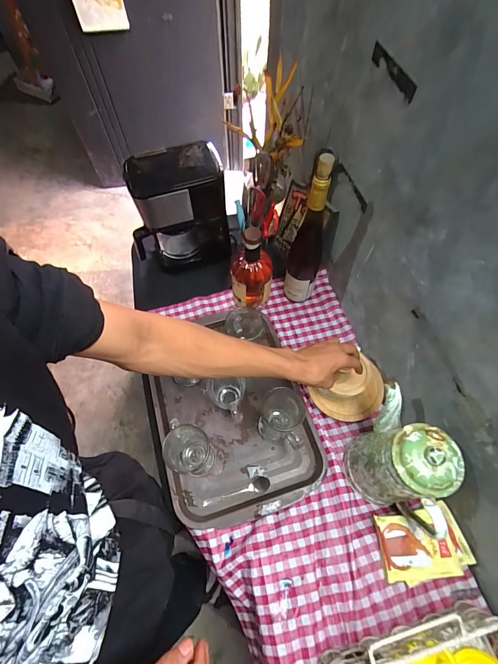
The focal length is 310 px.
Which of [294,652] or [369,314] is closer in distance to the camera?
[294,652]

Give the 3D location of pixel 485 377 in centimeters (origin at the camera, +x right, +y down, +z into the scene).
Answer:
(30.1, 5.8, 39.7)

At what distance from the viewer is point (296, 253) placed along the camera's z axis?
78.0 centimetres

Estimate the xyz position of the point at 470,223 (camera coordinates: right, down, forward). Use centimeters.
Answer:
(26.6, -13.0, 37.9)

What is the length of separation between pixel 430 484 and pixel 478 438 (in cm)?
9.6

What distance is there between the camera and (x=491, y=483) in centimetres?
42.7

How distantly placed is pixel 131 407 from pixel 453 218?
1.281 meters

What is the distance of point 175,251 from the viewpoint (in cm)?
77.9

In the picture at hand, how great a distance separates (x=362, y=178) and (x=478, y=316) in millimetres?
312

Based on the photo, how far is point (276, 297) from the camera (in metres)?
0.780

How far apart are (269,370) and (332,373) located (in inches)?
4.20

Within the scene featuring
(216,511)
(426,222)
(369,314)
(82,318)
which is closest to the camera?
(82,318)

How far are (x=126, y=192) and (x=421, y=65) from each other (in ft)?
5.355

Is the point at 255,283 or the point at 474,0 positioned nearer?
the point at 474,0

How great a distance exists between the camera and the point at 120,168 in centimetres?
157.9

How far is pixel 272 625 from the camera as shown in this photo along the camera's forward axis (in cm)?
45.9

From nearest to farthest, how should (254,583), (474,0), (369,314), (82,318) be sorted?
(82,318), (474,0), (254,583), (369,314)

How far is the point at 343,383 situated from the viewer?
57.4 centimetres

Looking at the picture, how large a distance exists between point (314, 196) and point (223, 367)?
33.4 centimetres

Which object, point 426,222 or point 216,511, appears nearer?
point 426,222

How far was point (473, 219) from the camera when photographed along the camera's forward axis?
37.5 centimetres

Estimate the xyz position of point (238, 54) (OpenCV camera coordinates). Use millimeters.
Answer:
(-31, -769, 869)

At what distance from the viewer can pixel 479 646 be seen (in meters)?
0.444
